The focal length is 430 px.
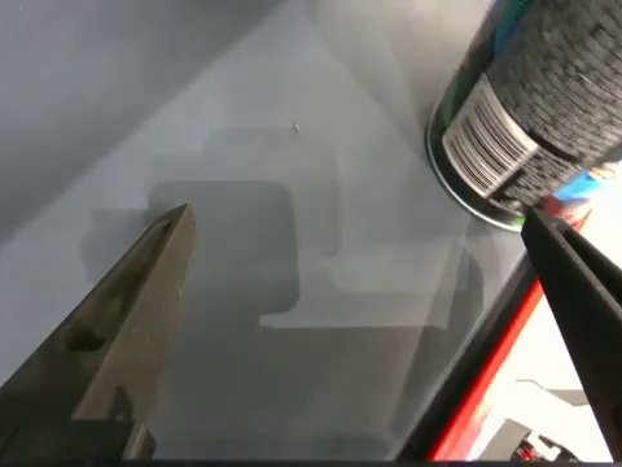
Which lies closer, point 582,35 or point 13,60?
point 582,35

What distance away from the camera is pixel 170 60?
169mm

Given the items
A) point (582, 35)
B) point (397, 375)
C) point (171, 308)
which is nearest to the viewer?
point (582, 35)

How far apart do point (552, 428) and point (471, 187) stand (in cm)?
8.6

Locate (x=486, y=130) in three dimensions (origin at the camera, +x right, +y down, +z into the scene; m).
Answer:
(0.051, -0.030, 0.121)

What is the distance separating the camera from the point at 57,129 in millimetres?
157

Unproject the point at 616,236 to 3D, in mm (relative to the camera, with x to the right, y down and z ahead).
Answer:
(121, 1, 159)

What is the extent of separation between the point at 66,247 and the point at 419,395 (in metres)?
0.123

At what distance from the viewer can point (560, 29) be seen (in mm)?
88

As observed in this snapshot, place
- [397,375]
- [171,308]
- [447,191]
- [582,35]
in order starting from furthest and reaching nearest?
1. [447,191]
2. [397,375]
3. [171,308]
4. [582,35]

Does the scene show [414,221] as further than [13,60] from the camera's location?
No

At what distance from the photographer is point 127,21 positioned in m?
0.176

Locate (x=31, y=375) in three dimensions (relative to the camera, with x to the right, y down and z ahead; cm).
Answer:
(-4.6, 2.4, 7.2)

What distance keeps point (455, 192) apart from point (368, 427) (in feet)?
0.273

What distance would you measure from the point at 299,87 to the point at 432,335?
10.4cm

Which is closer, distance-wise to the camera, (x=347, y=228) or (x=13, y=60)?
(x=347, y=228)

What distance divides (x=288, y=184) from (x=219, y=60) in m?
0.061

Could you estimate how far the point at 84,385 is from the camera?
0.070m

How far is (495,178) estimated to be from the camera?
0.128 metres

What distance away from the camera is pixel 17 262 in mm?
139

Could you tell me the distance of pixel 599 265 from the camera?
3.75 inches

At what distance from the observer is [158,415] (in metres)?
0.124

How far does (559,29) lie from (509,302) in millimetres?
86
